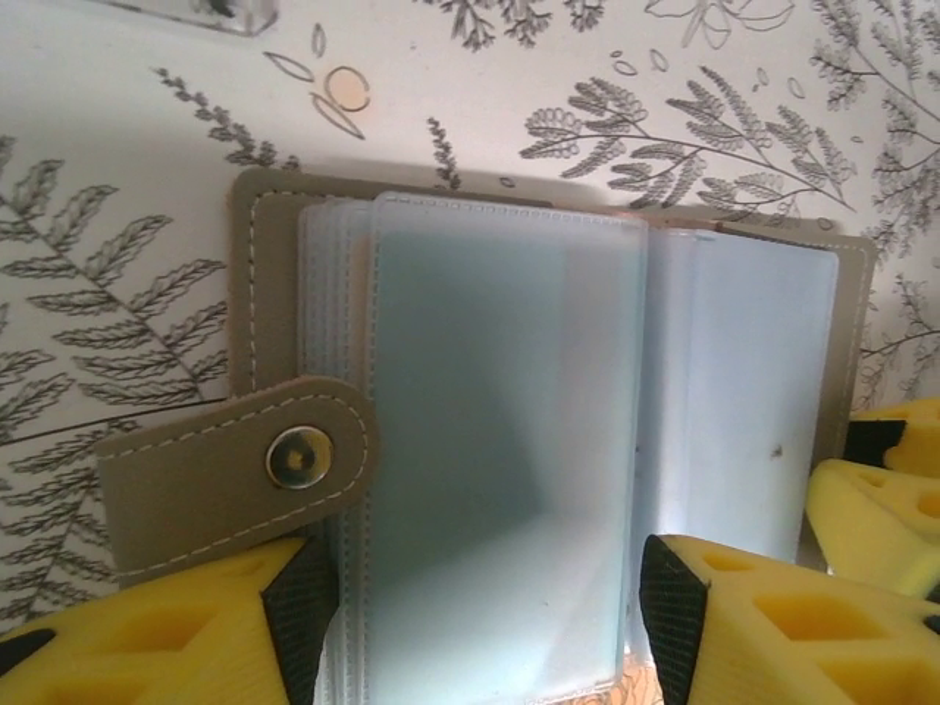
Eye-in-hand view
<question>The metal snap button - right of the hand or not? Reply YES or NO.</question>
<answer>NO</answer>
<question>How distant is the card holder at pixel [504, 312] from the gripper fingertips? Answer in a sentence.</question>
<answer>The fingertips are 1.7 inches from the card holder at pixel [504, 312].</answer>
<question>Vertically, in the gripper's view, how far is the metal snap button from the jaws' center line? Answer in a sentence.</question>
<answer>Nudge it 0.9 inches up.</answer>
